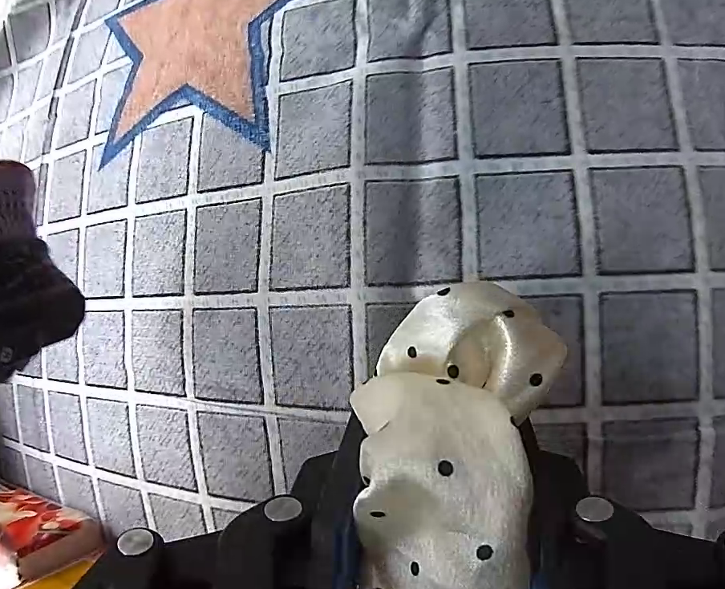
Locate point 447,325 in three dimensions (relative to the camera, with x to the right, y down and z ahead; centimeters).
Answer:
(1.8, 0.7, 10.6)

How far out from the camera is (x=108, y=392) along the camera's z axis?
0.214 m

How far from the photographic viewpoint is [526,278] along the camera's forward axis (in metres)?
0.152

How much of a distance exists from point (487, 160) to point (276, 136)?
8.4cm

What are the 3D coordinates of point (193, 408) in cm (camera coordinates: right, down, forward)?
(-7.1, 4.7, 19.5)

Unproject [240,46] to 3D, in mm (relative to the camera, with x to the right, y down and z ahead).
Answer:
(-58, -109, 197)

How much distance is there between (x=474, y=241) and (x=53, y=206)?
0.754 ft

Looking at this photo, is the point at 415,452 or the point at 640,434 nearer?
the point at 415,452

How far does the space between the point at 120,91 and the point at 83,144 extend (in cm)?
3.6

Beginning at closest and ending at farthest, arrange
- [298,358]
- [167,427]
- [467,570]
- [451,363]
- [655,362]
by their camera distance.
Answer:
[467,570], [451,363], [655,362], [298,358], [167,427]

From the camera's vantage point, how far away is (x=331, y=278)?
0.175 meters

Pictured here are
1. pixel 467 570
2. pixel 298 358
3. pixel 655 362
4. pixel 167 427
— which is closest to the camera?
pixel 467 570

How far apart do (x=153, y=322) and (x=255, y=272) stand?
2.29 inches

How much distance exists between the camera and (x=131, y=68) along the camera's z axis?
0.726 ft

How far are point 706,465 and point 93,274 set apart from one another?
273 millimetres

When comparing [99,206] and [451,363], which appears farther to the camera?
[99,206]

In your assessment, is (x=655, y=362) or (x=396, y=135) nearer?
(x=655, y=362)

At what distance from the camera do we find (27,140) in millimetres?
254

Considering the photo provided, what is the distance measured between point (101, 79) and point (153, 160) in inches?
3.08

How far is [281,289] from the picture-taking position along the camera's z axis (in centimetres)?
18.2

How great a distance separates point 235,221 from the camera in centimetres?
19.2

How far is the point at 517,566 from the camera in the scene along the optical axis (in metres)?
0.072

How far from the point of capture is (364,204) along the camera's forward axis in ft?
0.564
